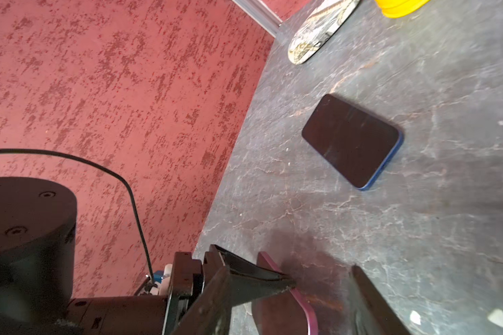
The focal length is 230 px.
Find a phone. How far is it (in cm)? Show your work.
Position in the image: (356, 141)
Edges: (330, 163), (367, 113)
Span in pixels = √((367 − 330)² + (163 − 113)²) = 62 px
True span ≈ 6.9 cm
Depth = focal length × true span ÷ span in pixels = 230 × 6.9 ÷ 62 = 25.6 cm
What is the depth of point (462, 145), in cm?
18.3
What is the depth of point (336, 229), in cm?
24.4
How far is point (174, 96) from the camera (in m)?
0.540
